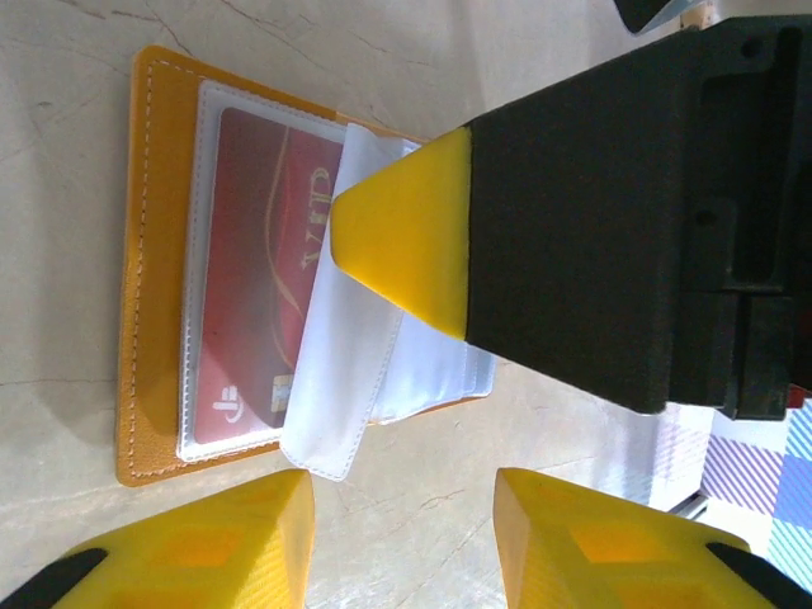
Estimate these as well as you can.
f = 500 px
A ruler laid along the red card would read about 8.5 cm.
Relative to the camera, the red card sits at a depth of 13.5 cm.
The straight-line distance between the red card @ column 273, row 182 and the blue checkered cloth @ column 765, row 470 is 80.8 cm.
